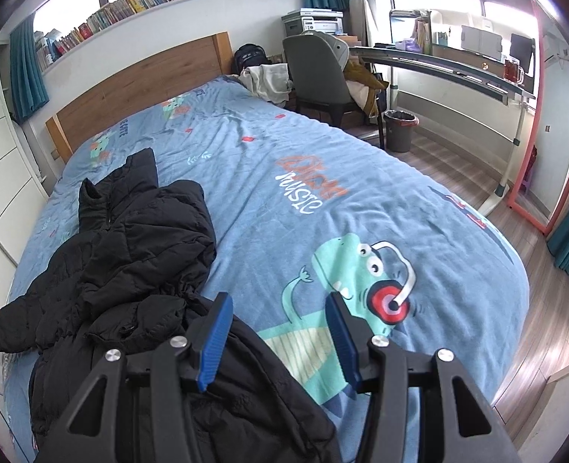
Depth check: which is nearer the camera, pixel <359, 209> or pixel <350, 67>?
[A] pixel <359, 209>
[B] pixel <350, 67>
A

closer to camera: pixel <115, 96> or pixel <396, 336>?
[A] pixel <115, 96>
[B] pixel <396, 336>
B

Could you tell me how far apart pixel <350, 67> and pixel <310, 198> really are?
[A] 230.9 cm
[B] 119.3 cm
B

Pick the nearer of pixel <192, 213> and pixel <310, 198>.
[A] pixel <310, 198>
[B] pixel <192, 213>
B

i need the depth for pixel <405, 238>
[A] 53.6 cm
[B] 37.4 cm
[C] 109.8 cm
[D] 76.7 cm
B

